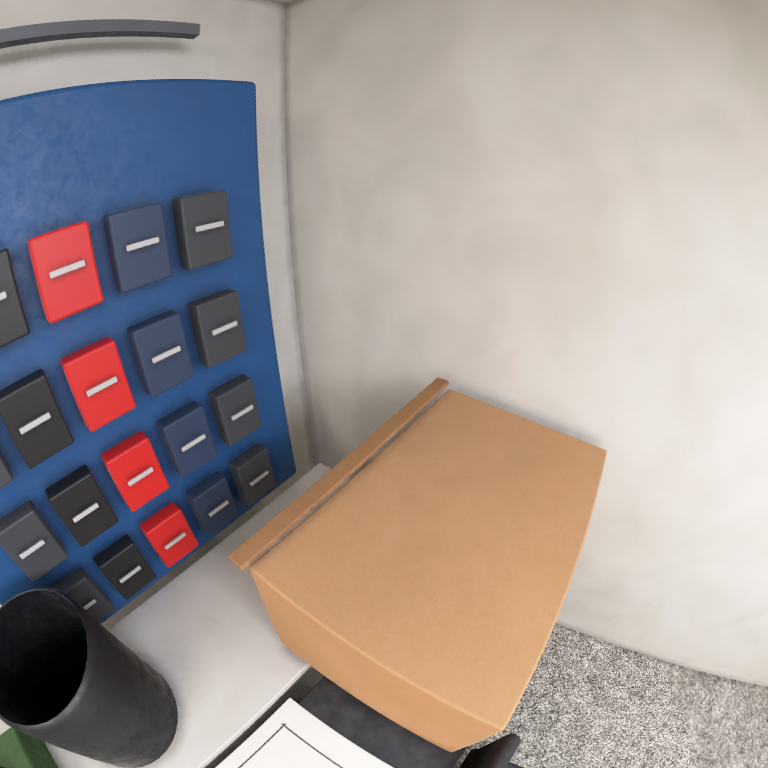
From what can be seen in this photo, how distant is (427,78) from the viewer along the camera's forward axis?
103.6 cm

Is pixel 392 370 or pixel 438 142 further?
pixel 392 370

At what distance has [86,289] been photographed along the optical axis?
691 mm

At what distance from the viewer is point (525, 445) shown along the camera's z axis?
116.0 cm

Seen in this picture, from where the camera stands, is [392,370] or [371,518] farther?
[392,370]

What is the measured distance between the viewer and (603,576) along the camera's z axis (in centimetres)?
148.8

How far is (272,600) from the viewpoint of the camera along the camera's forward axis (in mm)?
772

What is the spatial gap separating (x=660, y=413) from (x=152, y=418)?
5.318 feet

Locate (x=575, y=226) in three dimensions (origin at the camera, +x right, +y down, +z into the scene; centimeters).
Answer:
(58.3, -48.0, 102.1)

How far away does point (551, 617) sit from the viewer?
2.184 ft

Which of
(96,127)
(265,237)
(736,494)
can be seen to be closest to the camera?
(96,127)

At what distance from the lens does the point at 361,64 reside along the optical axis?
112.4 cm

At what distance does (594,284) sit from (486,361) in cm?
50.2

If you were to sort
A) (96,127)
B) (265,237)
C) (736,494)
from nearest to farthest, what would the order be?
(96,127)
(736,494)
(265,237)

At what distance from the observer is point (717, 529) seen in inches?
41.80

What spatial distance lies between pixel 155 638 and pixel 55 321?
3.437ft

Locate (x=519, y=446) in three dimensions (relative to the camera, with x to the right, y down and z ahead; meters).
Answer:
(0.423, 0.195, 1.155)

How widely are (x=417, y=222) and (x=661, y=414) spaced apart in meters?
1.10

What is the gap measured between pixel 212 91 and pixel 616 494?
194.2cm

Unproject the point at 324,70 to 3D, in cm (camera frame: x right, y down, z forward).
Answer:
(-24.2, -127.4, 121.1)

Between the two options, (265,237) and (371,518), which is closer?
(371,518)

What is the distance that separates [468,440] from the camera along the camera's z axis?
1.17 m

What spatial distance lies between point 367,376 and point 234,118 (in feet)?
4.07
